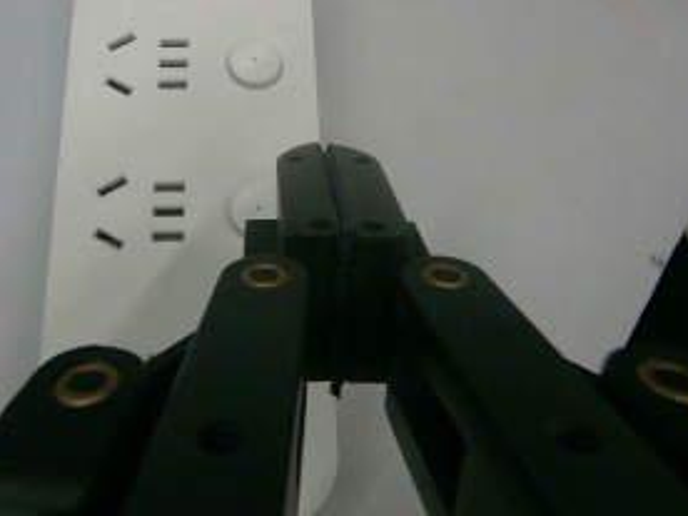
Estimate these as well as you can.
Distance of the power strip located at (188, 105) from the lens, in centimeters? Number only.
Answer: 14.5
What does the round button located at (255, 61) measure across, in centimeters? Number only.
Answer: 1.4
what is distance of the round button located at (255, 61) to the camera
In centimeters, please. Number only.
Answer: 14.8
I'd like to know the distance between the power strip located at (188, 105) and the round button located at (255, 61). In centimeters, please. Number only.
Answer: 2.2
